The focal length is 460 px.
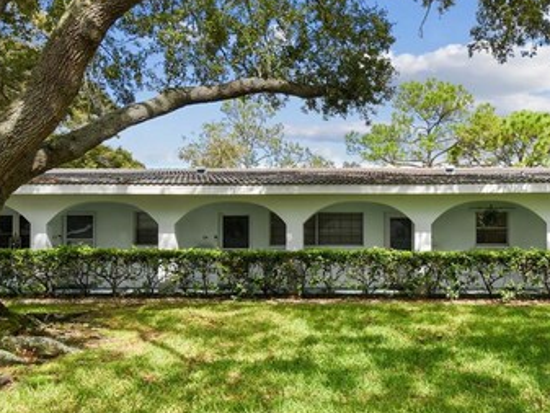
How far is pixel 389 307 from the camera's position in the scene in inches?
377

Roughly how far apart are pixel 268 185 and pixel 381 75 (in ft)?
13.4

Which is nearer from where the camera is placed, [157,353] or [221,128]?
[157,353]

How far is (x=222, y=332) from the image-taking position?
308 inches

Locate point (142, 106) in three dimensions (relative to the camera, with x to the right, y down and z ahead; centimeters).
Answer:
(-203, -158, 828)

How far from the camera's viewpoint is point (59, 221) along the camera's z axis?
15737 mm

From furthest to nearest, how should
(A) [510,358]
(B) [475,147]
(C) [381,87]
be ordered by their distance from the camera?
1. (B) [475,147]
2. (C) [381,87]
3. (A) [510,358]

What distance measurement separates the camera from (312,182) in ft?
39.9

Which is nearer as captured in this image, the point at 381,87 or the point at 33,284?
the point at 381,87

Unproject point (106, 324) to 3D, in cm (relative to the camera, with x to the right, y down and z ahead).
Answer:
(-295, 219, 903)

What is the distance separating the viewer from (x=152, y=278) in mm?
12521

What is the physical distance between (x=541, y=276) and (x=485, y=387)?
23.5 ft

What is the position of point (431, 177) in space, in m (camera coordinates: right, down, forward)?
(4.61, -0.87, 12.84)

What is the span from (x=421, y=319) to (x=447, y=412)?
460cm

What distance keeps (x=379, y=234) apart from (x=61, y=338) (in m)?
8.93

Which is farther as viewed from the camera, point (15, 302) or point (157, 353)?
point (15, 302)

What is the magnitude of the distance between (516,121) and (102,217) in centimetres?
2432

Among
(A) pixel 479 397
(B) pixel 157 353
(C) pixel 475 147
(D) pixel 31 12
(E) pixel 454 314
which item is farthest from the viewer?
(C) pixel 475 147

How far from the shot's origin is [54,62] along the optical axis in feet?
21.1

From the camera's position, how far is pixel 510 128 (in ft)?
90.6

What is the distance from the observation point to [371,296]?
11260mm

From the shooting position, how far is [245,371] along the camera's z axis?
552 cm

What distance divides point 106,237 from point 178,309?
20.2 ft
